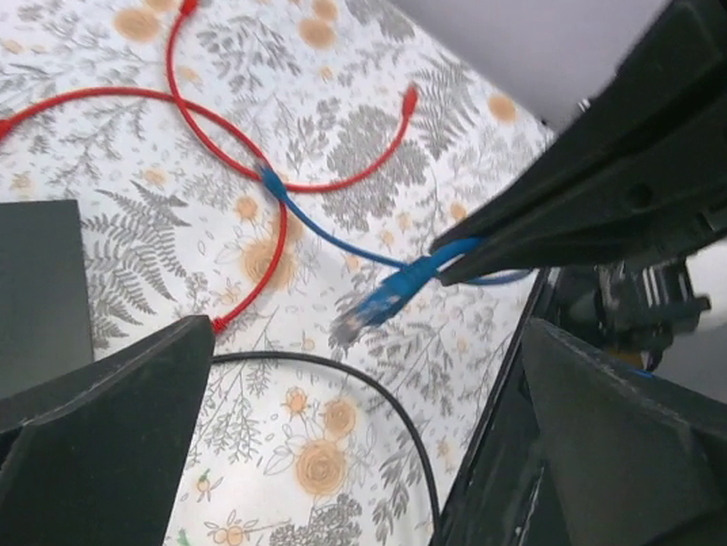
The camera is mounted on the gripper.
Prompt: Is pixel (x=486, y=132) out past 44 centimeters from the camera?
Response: yes

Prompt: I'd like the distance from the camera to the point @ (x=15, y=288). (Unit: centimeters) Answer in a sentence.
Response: In this image, the depth of the point @ (x=15, y=288) is roughly 36.1 centimeters.

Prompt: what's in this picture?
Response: a black gripper is holding a blue cable by its plug end above a floral-patterned surface with red cables and a black cable on it.

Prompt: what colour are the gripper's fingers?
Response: they're black.

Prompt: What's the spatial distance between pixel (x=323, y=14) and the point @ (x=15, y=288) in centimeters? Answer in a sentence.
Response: The actual distance between pixel (x=323, y=14) and the point @ (x=15, y=288) is close to 42.5 centimeters.

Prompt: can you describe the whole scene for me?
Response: a robot-style gripper with black fingers reaches in from the right and holds a blue cable near its plug. below it is a white surface printed with flowers and leaves, where red cables and a black cable are lying. a dark flat object sits at the left, and there's some black equipment past the edge of the surface on the right.

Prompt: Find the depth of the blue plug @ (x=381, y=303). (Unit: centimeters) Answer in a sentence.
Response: The distance between the camera and the blue plug @ (x=381, y=303) comes out to 17.2 centimeters.

